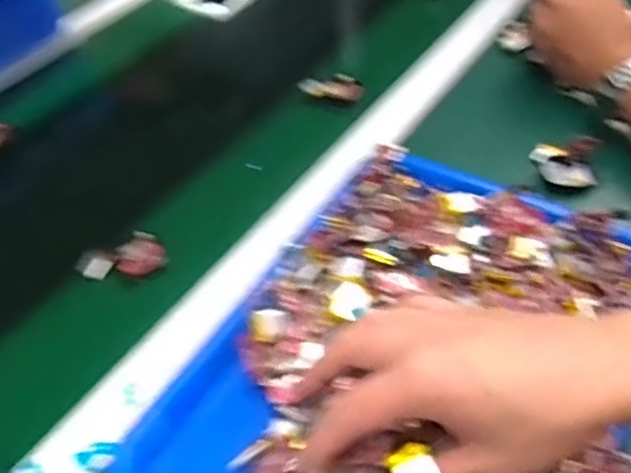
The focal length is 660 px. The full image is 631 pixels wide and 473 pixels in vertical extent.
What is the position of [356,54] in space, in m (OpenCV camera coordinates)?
(0.084, -0.371, 1.328)

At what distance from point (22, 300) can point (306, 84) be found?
36.5cm

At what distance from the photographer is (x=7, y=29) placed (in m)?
0.715

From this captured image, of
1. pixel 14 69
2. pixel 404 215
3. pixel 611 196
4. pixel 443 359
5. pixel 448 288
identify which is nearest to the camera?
pixel 443 359

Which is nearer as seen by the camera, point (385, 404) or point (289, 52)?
point (385, 404)

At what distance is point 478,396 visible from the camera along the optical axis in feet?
0.951

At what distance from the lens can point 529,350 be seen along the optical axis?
29.3cm

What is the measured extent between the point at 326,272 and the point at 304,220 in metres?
0.069

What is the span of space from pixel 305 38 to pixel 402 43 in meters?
0.199

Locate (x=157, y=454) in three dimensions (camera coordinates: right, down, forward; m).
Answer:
(-0.092, 0.127, 0.396)

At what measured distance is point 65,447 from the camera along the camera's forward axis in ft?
1.383

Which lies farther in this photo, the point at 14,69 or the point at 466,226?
the point at 14,69

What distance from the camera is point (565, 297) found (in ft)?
1.383

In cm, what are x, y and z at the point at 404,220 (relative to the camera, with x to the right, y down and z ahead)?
(6.5, -1.2, 47.9)

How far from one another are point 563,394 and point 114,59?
0.685 m

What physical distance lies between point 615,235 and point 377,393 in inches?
9.67

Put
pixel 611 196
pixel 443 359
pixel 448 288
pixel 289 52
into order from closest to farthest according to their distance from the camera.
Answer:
1. pixel 443 359
2. pixel 448 288
3. pixel 611 196
4. pixel 289 52

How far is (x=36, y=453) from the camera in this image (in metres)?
0.420

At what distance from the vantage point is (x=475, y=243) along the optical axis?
48.2 centimetres

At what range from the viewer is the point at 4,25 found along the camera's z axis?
0.709 meters

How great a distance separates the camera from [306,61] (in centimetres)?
134.7

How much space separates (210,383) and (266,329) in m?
0.048

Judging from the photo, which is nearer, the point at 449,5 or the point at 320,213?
the point at 320,213
